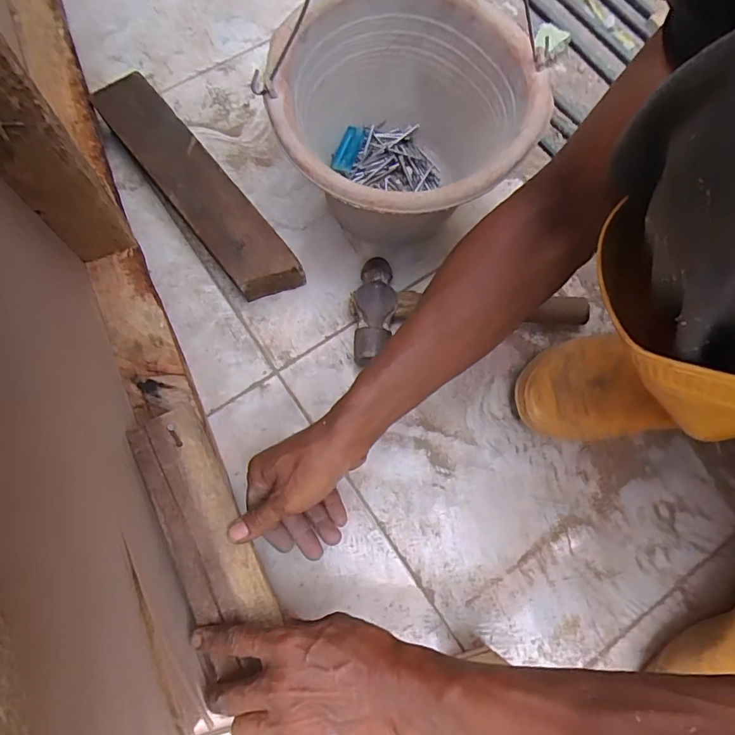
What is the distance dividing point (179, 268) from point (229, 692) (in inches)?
16.42

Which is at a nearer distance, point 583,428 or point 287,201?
point 583,428

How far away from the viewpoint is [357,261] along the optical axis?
54.8 centimetres

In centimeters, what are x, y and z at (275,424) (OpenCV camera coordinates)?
(-9.5, 6.0, 49.7)

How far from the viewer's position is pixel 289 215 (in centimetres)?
56.4

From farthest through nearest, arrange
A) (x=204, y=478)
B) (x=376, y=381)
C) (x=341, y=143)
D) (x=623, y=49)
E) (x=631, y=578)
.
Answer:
1. (x=623, y=49)
2. (x=341, y=143)
3. (x=631, y=578)
4. (x=204, y=478)
5. (x=376, y=381)

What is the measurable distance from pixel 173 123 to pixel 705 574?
734 mm

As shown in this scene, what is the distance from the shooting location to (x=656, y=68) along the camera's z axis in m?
0.277

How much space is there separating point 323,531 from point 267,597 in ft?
0.217

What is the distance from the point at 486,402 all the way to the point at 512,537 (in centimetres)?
13.7

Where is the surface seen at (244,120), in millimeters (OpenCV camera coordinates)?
(-157, -316, 610)

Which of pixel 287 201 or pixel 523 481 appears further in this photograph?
pixel 287 201

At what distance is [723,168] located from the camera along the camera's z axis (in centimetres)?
15.9

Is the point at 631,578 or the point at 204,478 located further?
the point at 631,578

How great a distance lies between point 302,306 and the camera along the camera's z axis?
1.747ft

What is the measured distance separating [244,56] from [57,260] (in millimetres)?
375

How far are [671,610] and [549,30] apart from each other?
0.694 meters

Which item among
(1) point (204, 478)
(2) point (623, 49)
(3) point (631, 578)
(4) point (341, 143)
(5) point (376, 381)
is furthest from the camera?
(2) point (623, 49)

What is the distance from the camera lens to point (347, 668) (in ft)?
0.999

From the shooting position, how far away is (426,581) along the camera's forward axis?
455 millimetres

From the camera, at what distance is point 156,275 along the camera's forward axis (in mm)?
542

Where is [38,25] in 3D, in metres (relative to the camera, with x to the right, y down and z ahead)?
(-0.414, -0.431, 0.602)

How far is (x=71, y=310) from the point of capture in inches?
20.80
